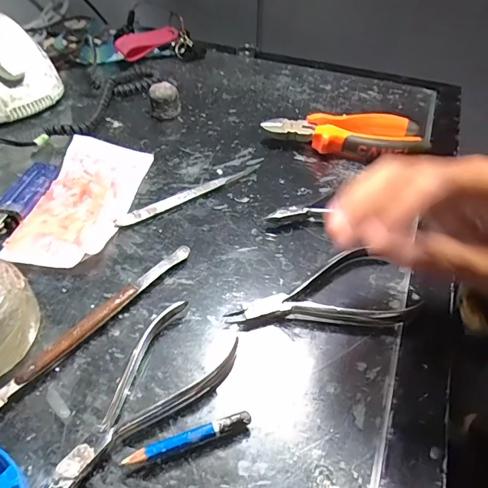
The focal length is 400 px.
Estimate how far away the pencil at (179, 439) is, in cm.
20.2
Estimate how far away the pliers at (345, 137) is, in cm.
38.9
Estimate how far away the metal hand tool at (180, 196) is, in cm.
34.1
